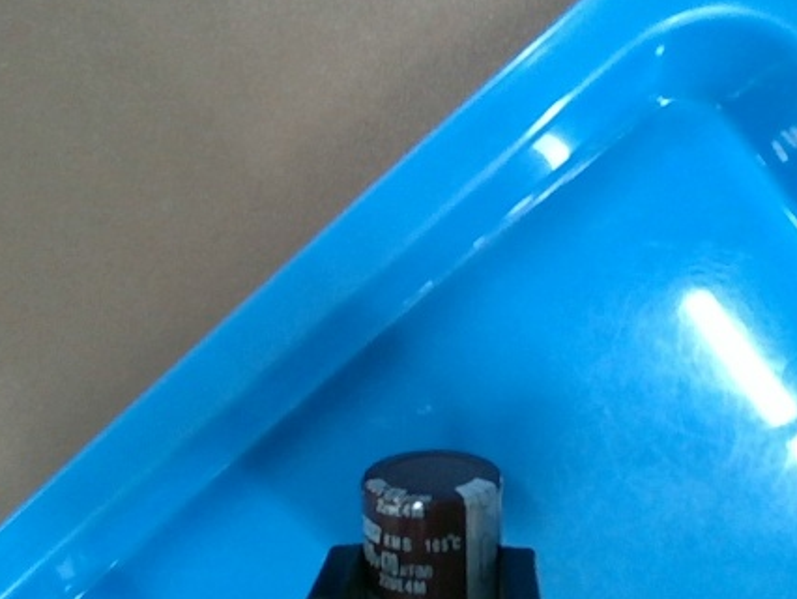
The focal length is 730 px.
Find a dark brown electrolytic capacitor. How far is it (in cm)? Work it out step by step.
Position in the image: (429, 573)
Endpoints: (369, 579), (498, 579)
Apparent size = 498 − 369 = 129 px
Real size ≈ 2.6 cm
Distance from the camera = focal length × real size / apparent size = 730 × 2.6 / 129 = 14.7 cm
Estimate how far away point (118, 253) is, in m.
0.175
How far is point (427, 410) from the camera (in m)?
0.173
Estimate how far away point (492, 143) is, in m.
0.132
